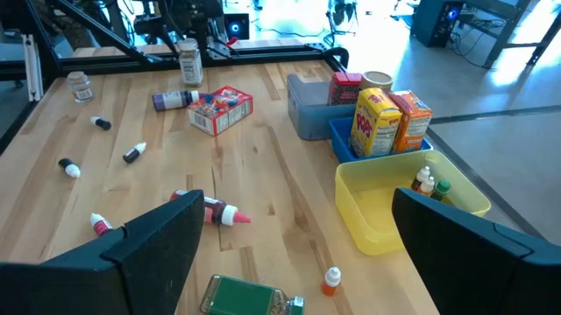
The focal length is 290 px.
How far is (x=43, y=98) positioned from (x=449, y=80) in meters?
3.04

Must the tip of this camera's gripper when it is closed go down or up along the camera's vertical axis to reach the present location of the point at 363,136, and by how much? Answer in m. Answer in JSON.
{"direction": "up", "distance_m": 0.050}

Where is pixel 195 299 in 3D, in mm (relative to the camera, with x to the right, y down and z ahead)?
(-98, 170, 334)

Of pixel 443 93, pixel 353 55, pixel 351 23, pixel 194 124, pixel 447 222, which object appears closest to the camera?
pixel 447 222

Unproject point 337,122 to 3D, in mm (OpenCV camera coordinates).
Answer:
(110, -62, 523)

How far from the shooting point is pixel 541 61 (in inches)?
120.35

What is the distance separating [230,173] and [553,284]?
45.8 cm

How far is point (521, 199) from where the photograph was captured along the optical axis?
1.57 metres

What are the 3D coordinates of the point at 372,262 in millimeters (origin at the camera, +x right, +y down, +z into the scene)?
(126, 142, 377)

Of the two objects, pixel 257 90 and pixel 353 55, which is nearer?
pixel 257 90

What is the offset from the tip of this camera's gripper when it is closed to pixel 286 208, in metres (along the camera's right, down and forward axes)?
(0.002, 0.063, 0.330)

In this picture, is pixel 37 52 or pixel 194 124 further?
pixel 37 52

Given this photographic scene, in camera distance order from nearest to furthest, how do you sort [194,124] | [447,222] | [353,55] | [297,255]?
1. [447,222]
2. [297,255]
3. [194,124]
4. [353,55]

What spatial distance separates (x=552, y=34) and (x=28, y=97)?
4.08 meters

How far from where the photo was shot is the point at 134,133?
0.56m

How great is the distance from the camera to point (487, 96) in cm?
245.8

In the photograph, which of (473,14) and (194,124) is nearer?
(194,124)

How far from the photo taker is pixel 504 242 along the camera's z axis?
6.4cm

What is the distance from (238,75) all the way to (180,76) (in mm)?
152

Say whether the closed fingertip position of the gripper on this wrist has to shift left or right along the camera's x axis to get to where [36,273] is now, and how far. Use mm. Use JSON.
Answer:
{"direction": "left", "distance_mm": 45}

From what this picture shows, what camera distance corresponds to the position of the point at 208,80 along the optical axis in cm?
72.9

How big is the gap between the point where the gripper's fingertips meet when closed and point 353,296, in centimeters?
29.1

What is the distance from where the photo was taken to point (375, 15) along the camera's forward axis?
3.59 m

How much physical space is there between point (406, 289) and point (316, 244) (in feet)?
0.40

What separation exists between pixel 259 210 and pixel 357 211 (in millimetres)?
149

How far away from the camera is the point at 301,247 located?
390 millimetres

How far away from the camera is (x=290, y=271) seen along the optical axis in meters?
0.36
